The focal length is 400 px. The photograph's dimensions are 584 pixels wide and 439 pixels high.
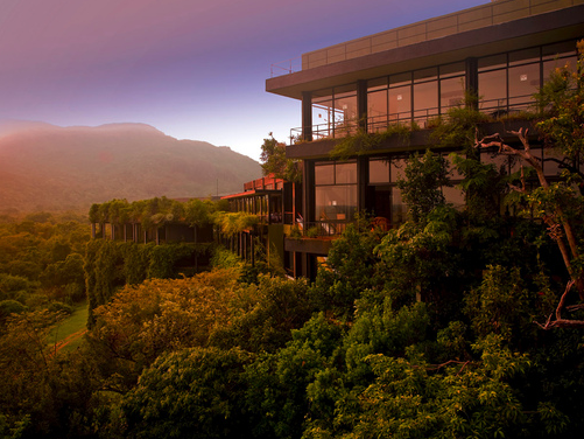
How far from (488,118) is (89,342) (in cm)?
2313

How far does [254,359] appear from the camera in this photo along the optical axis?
13.9 m

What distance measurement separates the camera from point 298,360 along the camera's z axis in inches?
504

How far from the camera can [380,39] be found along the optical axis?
2439 cm

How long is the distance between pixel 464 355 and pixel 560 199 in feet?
19.1

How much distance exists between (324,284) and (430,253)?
4.72m

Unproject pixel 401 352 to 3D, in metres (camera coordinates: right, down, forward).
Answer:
(3.67, 4.42, 13.15)

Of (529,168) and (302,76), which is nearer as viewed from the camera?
(529,168)

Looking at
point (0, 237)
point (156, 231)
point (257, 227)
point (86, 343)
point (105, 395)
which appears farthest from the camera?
point (0, 237)

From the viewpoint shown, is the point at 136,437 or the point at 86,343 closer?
the point at 136,437

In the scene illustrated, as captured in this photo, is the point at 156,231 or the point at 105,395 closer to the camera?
the point at 105,395

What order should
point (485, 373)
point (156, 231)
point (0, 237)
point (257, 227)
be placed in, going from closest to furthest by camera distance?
point (485, 373) → point (257, 227) → point (156, 231) → point (0, 237)

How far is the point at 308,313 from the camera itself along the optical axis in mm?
16966

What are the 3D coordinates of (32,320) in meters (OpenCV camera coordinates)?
(-14.07, 5.47, 22.13)

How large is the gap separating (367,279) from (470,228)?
4.62 m

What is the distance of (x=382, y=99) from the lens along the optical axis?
23854 mm

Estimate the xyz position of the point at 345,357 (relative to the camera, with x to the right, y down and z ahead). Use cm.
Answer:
(173, 444, 1272)

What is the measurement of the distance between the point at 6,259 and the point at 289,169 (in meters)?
55.1

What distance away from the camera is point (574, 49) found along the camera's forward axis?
1839 centimetres

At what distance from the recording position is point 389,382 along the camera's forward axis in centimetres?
1028

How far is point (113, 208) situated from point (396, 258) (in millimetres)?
39588

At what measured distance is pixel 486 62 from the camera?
66.7ft

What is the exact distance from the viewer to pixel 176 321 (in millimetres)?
18144
